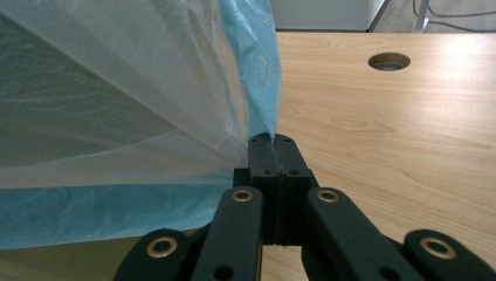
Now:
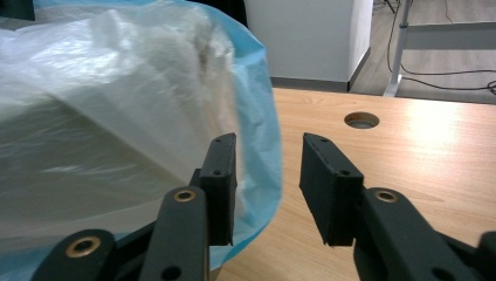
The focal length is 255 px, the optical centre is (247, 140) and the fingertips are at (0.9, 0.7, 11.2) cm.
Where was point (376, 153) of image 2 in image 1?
[406, 98]
